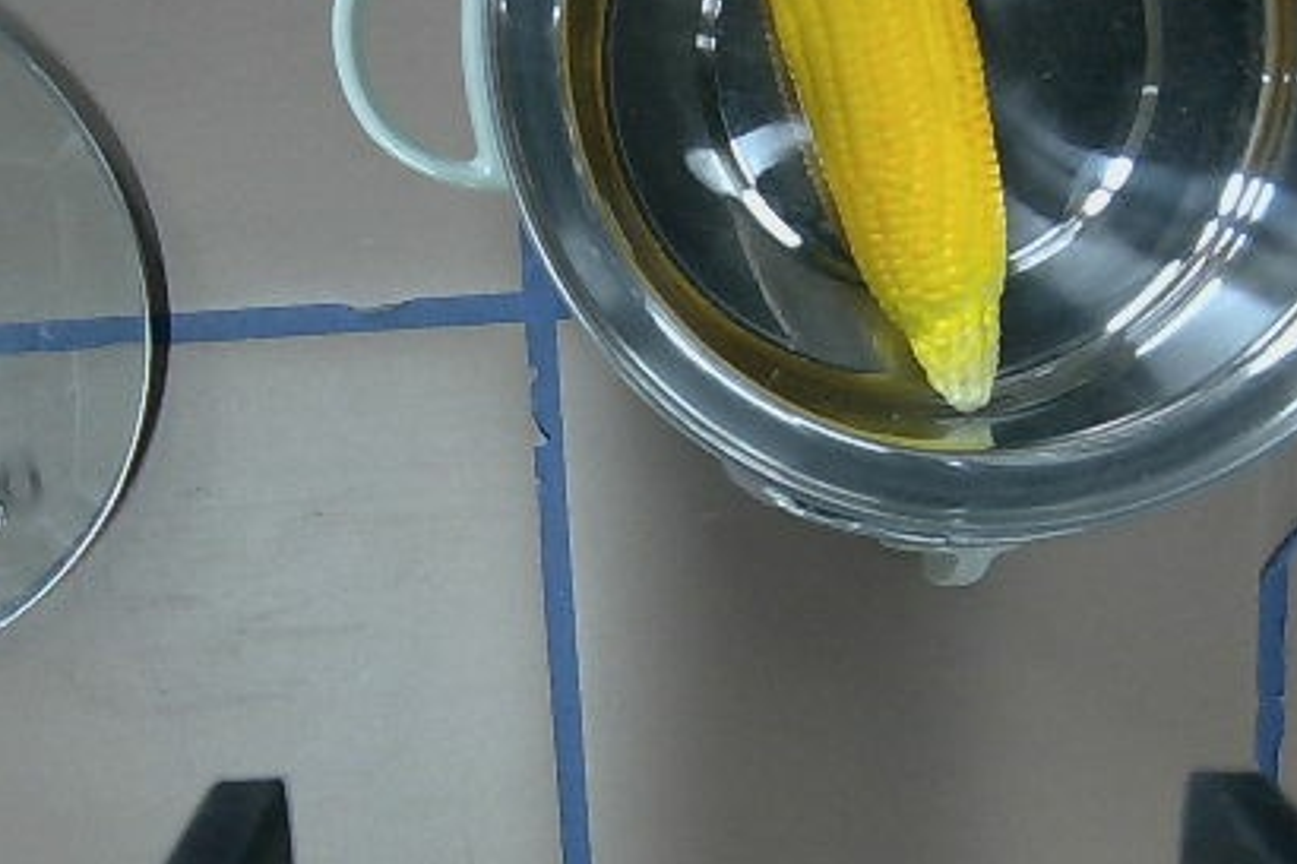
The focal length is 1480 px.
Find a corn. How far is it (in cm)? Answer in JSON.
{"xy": [874, 33], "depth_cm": 36.8}
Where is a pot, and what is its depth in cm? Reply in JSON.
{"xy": [545, 33], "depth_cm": 33.8}
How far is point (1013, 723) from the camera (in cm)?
50.2
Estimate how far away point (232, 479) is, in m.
0.486
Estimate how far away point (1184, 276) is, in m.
0.405
